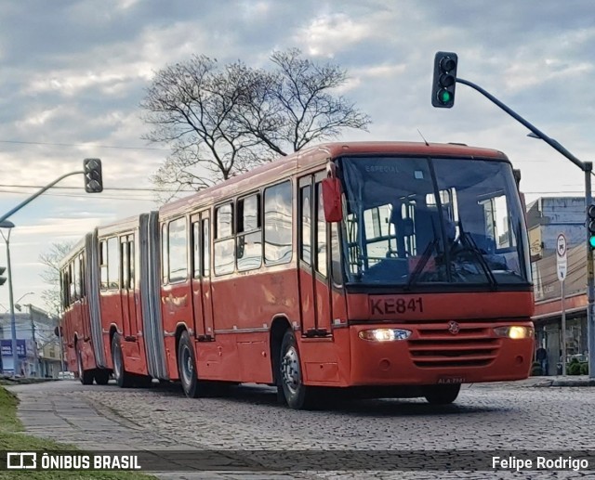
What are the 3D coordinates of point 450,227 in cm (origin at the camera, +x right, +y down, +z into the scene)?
(169, -14, 1369)

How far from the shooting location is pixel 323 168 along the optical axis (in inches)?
553

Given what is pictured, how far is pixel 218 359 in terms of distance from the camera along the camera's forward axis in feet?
58.9

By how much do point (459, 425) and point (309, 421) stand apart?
73.7 inches

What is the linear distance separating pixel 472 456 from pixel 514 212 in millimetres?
5544

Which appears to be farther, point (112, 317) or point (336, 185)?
point (112, 317)

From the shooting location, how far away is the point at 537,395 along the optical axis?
1823cm

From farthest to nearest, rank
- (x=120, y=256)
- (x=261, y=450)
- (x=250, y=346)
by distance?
(x=120, y=256) > (x=250, y=346) > (x=261, y=450)

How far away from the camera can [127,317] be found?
23.9 m

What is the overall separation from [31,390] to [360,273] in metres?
13.1

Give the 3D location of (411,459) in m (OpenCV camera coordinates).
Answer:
(0.85, 1.64, 9.25)

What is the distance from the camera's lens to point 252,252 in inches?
650

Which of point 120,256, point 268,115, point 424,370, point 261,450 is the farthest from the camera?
point 268,115

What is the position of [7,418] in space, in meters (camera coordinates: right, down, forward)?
(-2.97, 1.83, 12.69)

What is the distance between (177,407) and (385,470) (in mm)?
8612

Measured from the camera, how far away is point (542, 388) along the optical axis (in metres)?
23.4

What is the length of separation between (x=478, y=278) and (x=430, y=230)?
2.42 ft

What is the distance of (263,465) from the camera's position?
356 inches

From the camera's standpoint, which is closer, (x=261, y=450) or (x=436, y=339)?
(x=261, y=450)

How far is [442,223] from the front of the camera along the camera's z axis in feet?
44.8

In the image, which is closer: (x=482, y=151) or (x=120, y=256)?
(x=482, y=151)

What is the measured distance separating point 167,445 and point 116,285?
14.4 m

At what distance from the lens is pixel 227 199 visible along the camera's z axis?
17656 mm
